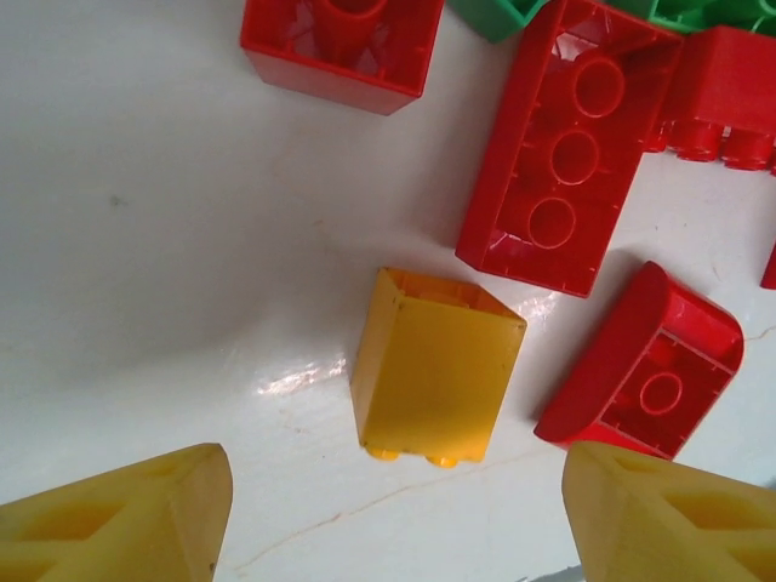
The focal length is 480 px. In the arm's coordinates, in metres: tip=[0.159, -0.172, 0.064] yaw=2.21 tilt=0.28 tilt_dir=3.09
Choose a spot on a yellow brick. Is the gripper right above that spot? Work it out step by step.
Yellow brick: pixel (433, 364)
Spot straight below the gripper: (382, 424)
Offset right in the picture ≈ 0.012 m
Offset up in the picture ≈ 0.015 m
Picture right, in the arm's axes = (cos(yaw), sin(yaw)) = (cos(2.21), sin(2.21)) = (-0.597, 0.803)
Picture up, in the arm's axes = (-sin(yaw), cos(yaw)) = (-0.803, -0.597)
Move = offset right × picture right + offset up × picture up = 0.012 × (-0.597, 0.803) + 0.015 × (-0.803, -0.597) = (-0.019, 0.001) m
New position = tip + move = (0.159, -0.172) + (-0.019, 0.001) = (0.140, -0.171) m
Distance to move = √((-0.019)² + 0.001²) = 0.019 m
Lined up (within 0.02 m)? 0.019 < 0.02, so yes
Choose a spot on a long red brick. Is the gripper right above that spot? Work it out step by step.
Long red brick: pixel (564, 146)
Spot straight below the gripper: (382, 424)
Offset right in the picture ≈ 0.047 m
Offset up in the picture ≈ 0.063 m
Picture right, in the arm's axes = (cos(yaw), sin(yaw)) = (cos(2.21), sin(2.21)) = (-0.597, 0.803)
Picture up, in the arm's axes = (-sin(yaw), cos(yaw)) = (-0.803, -0.597)
Move = offset right × picture right + offset up × picture up = 0.047 × (-0.597, 0.803) + 0.063 × (-0.803, -0.597) = (-0.079, 0.000) m
New position = tip + move = (0.159, -0.172) + (-0.079, 0.000) = (0.080, -0.172) m
Distance to move = √((-0.079)² + 0.000²) = 0.079 m
Lined up (within 0.02 m)? 0.079 ≥ 0.02, so no
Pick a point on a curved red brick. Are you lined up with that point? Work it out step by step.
Curved red brick: pixel (643, 382)
Spot straight below the gripper: (382, 424)
Offset right in the picture ≈ 0.074 m
Offset up in the picture ≈ 0.000 m
Picture right, in the arm's axes = (cos(yaw), sin(yaw)) = (cos(2.21), sin(2.21)) = (-0.597, 0.803)
Picture up, in the arm's axes = (-sin(yaw), cos(yaw)) = (-0.803, -0.597)
Move = offset right × picture right + offset up × picture up = 0.074 × (-0.597, 0.803) + 0.000 × (-0.803, -0.597) = (-0.044, 0.059) m
New position = tip + move = (0.159, -0.172) + (-0.044, 0.059) = (0.115, -0.113) m
Distance to move = √((-0.044)² + 0.059²) = 0.074 m
Lined up (within 0.02 m)? 0.074 ≥ 0.02, so no
